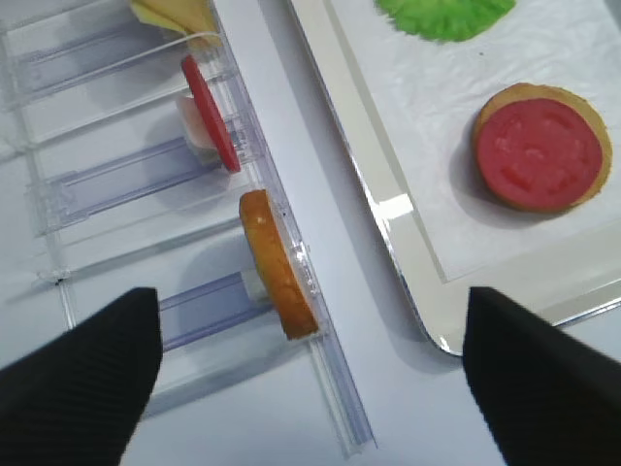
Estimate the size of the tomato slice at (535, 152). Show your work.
True size ≈ 7.9 cm
Edges: (492, 116), (584, 193)
Size in pixels = √((584 − 492)² + (193 − 116)²) = 120 px
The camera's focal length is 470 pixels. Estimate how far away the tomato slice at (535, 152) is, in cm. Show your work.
Depth = focal length × true size ÷ size in pixels = 470 × 7.9 ÷ 120 = 30.9 cm
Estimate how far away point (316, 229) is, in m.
0.354
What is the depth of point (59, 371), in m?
0.078
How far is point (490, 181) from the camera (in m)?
0.328
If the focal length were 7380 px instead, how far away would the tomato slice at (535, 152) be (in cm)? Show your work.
Depth = focal length × true size ÷ size in pixels = 7380 × 7.9 ÷ 120 = 485.9 cm
